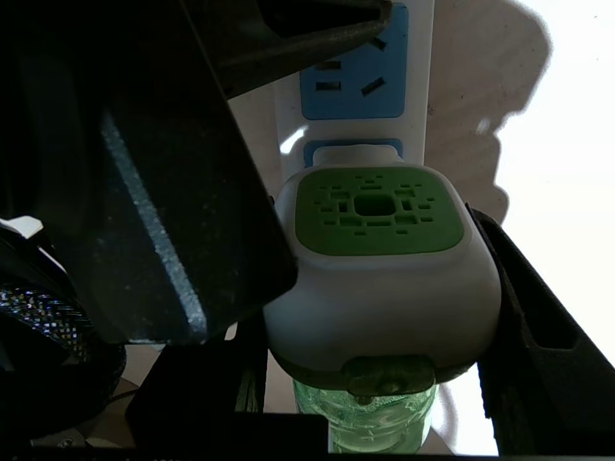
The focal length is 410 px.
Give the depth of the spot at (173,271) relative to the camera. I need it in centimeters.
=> 6.7 cm
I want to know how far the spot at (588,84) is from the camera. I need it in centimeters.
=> 14.4 cm
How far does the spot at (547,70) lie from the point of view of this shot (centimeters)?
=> 14.5 cm
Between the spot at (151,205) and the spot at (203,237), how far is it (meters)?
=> 0.009 m
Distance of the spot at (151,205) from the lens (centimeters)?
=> 6.2 cm
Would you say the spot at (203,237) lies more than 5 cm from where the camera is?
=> yes
